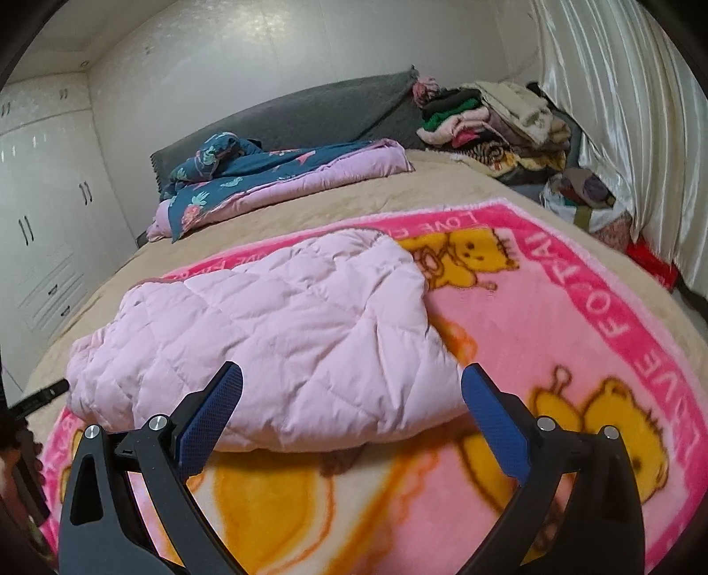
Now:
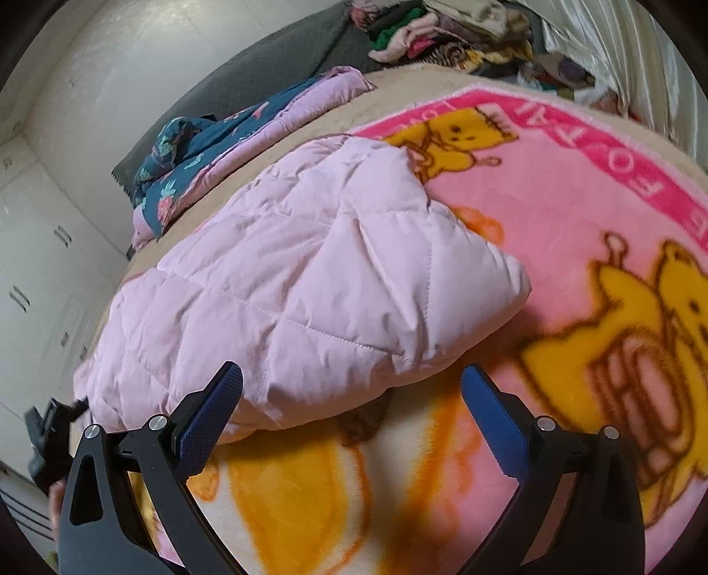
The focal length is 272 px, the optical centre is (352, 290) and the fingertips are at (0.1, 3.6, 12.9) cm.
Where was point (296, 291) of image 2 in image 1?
[325, 363]
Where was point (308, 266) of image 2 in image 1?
[335, 348]
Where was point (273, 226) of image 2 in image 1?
[313, 307]
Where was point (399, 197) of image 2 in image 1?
[409, 322]
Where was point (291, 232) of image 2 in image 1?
[327, 318]
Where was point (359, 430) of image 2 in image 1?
[336, 466]
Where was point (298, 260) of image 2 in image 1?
[330, 343]
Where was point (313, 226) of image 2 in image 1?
[343, 317]
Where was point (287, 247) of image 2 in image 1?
[322, 328]
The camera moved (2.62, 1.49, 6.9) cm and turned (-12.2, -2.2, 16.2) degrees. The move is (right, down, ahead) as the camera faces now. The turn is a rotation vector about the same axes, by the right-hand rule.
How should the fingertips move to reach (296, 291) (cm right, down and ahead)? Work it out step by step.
In image 1: (325, 363)
Lens distortion: small
Corrected for the turn = (325, 363) rotated by (12.2, 2.2, -16.2) degrees = (349, 307)
Shift in x = 349 − 296 = 53 px
Pixels from centre = 349 − 352 = -3 px
Depth = (focal length × move right − pixels from centre × move ahead) ÷ shift = (272 × 2.62 − (-3) × 6.9) ÷ 53 = (712.64 − (-20.7)) ÷ 53 = 733.34 ÷ 53 = 13.8 cm
Right of the camera = (x − centre x) × depth ÷ focal length = (296 − 352) × 13.8 ÷ 272 = -2.8 cm
Down from the camera = (y − centre y) × depth ÷ focal length = (291 − 290) × 13.8 ÷ 272 = 0.1 cm
Offset = (right, down, depth) − fingertips = (-2.8, 0.1, 13.8) − (0.1, 3.6, 12.9) = (-2.9, -3.5, 0.9) cm
Between the fingers? no
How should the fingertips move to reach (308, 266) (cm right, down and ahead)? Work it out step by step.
In image 1: (335, 348)
Lens distortion: small
Corrected for the turn = (335, 348) rotated by (12.2, 2.2, -16.2) degrees = (354, 291)
Shift in x = 354 − 308 = 46 px
Pixels from centre = 354 − 352 = 2 px
Depth = (focal length × move right − pixels from centre × move ahead) ÷ shift = (272 × 2.62 − 2 × 6.9) ÷ 46 = (712.64 − 13.8) ÷ 46 = 698.84 ÷ 46 = 15.2 cm
Right of the camera = (x − centre x) × depth ÷ focal length = (308 − 352) × 15.2 ÷ 272 = -2.5 cm
Down from the camera = (y − centre y) × depth ÷ focal length = (266 − 290) × 15.2 ÷ 272 = -1.3 cm
Offset = (right, down, depth) − fingertips = (-2.5, -1.3, 15.2) − (0.1, 3.6, 12.9) = (-2.6, -4.9, 2.3) cm
Between the fingers? no
